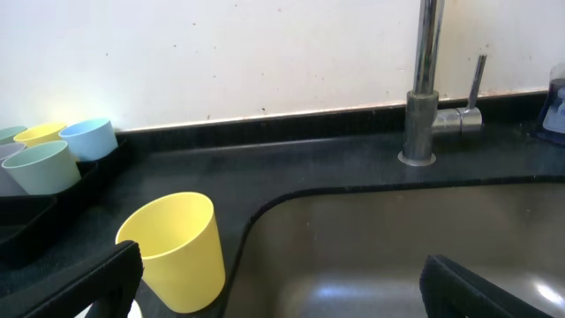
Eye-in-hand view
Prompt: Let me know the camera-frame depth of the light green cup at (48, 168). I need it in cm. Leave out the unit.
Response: 38.7

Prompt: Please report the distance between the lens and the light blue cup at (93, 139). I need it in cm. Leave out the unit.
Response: 46.4

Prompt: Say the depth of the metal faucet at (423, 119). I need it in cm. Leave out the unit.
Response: 36.9

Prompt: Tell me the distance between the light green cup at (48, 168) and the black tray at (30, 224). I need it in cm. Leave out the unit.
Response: 8.7

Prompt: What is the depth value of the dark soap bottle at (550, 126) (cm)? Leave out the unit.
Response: 40.4

